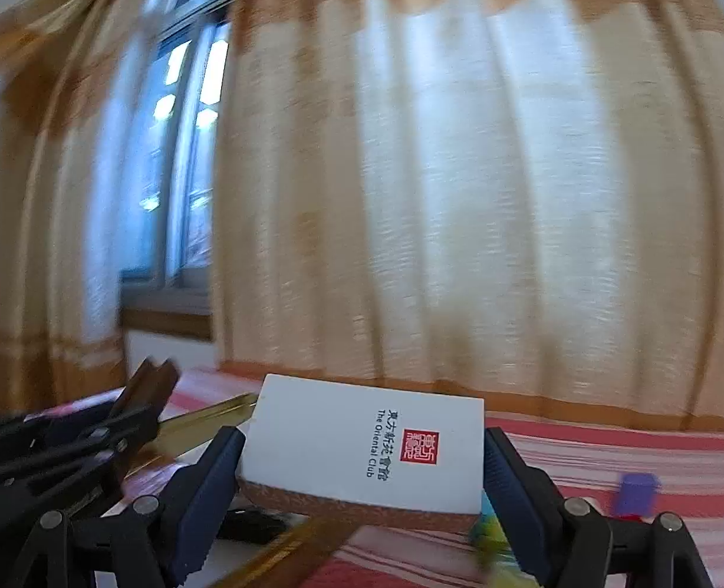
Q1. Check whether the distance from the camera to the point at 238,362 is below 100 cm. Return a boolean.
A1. True

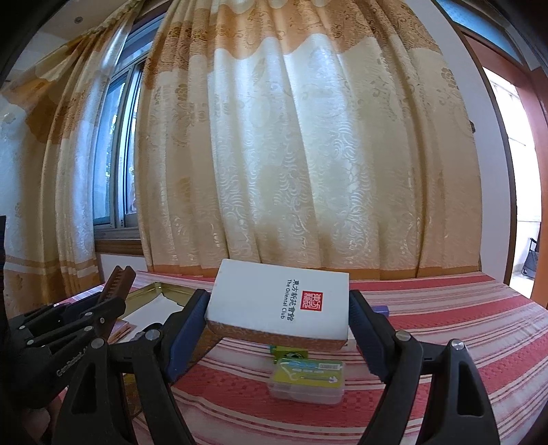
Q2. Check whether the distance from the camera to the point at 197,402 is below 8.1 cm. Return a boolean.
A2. False

